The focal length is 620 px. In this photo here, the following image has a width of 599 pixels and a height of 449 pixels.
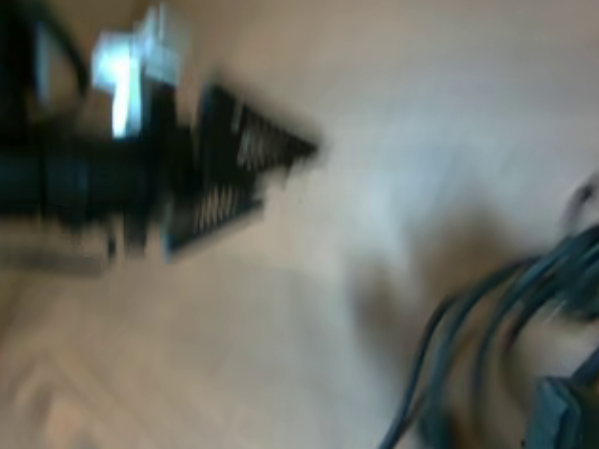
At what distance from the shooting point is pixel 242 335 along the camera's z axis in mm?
531

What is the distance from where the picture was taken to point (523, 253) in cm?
39.0

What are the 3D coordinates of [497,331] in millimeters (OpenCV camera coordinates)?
(117, 64, 386)

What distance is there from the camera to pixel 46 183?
0.987 feet

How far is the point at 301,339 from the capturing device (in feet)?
1.599

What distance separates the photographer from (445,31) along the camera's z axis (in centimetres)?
48.4

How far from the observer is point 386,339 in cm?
43.7

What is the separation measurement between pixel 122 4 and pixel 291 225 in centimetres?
56.3

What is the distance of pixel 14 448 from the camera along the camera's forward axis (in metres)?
0.737

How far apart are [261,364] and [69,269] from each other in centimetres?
38.8

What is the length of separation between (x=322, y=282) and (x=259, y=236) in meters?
0.091

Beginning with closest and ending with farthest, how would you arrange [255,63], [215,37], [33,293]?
1. [255,63]
2. [215,37]
3. [33,293]

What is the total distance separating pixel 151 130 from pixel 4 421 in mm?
622

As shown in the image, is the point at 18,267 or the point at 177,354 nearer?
the point at 177,354

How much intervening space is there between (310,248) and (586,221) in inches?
8.28

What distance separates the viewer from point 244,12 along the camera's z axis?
0.692m

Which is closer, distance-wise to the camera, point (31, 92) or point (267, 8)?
point (31, 92)

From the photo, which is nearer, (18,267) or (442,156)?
(442,156)

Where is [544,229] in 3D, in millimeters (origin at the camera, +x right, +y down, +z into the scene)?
(147, 2, 387)

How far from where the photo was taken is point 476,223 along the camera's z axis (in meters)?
0.417

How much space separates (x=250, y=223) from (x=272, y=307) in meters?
0.089

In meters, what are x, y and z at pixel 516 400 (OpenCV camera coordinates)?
(0.122, 0.099, 0.369)

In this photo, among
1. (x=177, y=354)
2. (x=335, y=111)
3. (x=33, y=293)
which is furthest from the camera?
(x=33, y=293)
